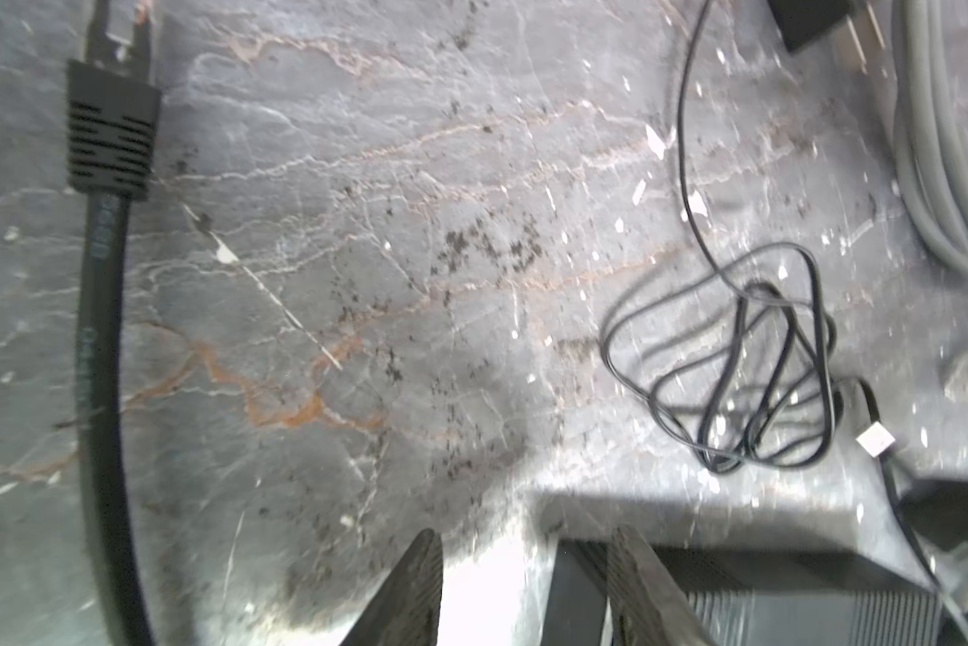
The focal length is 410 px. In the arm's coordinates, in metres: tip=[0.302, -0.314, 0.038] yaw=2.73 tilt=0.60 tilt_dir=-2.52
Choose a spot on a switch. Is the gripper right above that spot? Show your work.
Switch: at (795, 640)
Going straight down, the gripper lands at: (492, 516)
Gap right in the picture: about 0.087 m
Gap up in the picture: about -0.037 m
Picture right, in the arm's axes = (cos(yaw), sin(yaw)) = (cos(2.73), sin(2.73)) = (-0.916, 0.400)
Picture up, in the arm's axes = (-sin(yaw), cos(yaw)) = (-0.400, -0.916)
Move = gap right * picture right + gap up * picture up = 0.087 * (-0.916, 0.400) + (-0.037) * (-0.400, -0.916) = (-0.065, 0.069) m
Target = tip + move = (0.302, -0.314) + (-0.065, 0.069) = (0.237, -0.245) m
Distance to move = sqrt((-0.065)^2 + 0.069^2) = 0.095 m
Lined up (within 0.02 m)? 0.095 >= 0.02, so no
